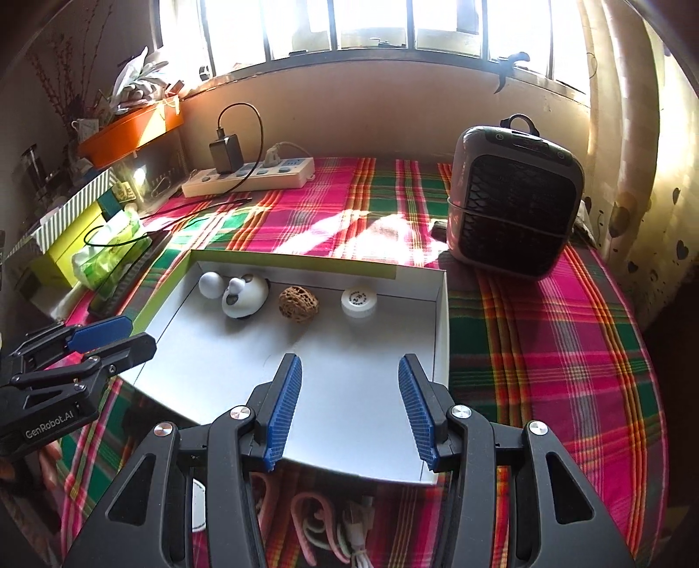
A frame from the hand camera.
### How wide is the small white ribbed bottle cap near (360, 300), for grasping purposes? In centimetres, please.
2.6

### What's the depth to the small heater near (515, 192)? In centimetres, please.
16.7

